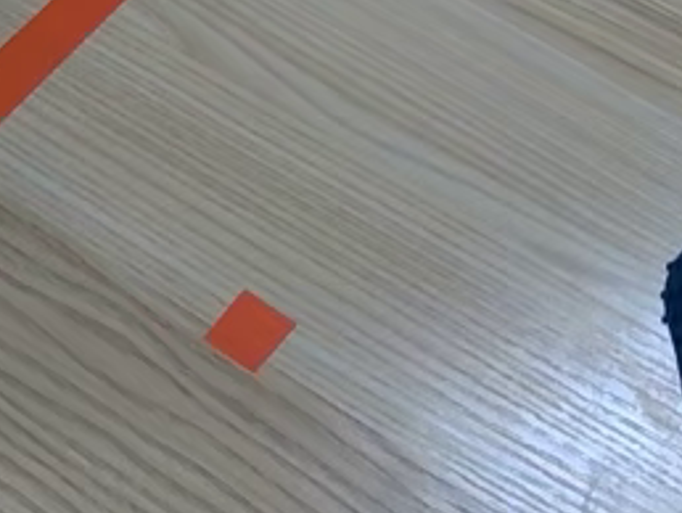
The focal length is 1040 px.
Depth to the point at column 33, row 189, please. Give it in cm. That's 32 centimeters.
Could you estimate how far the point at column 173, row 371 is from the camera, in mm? The depth is 301 millimeters.
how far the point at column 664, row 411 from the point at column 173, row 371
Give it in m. Approximately 0.15 meters.
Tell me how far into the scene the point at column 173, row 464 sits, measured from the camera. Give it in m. Looks like 0.29 meters.
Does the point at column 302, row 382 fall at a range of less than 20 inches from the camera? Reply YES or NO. YES.
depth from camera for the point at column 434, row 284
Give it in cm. The point at column 434, row 284 sits about 32 centimeters away.
